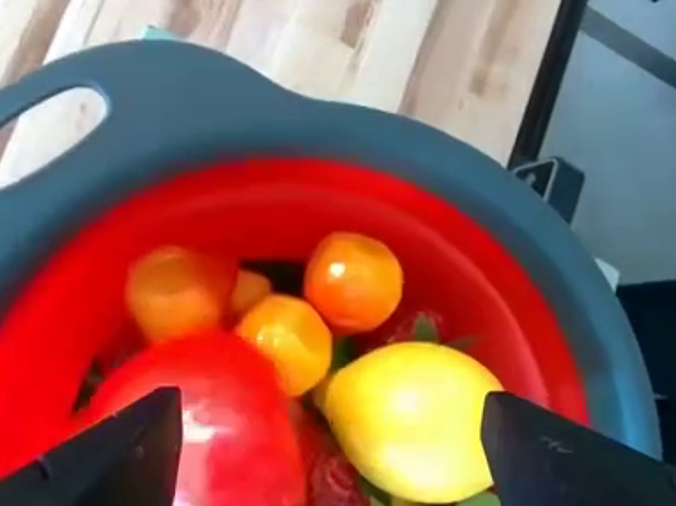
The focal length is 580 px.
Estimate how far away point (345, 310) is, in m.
0.167
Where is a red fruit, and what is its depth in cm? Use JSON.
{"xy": [241, 480], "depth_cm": 13.9}
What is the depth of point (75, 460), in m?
0.075
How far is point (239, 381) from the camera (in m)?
0.145
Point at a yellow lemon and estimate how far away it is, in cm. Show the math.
Position in the image: (402, 398)
Edges: (397, 494), (414, 343)
Apparent span = √((414 - 397)² + (494 - 343)²) = 152 px
Real span ≈ 4.2 cm
Distance from the camera = focal length · real span / apparent span = 580 · 4.2 / 152 = 16.0 cm
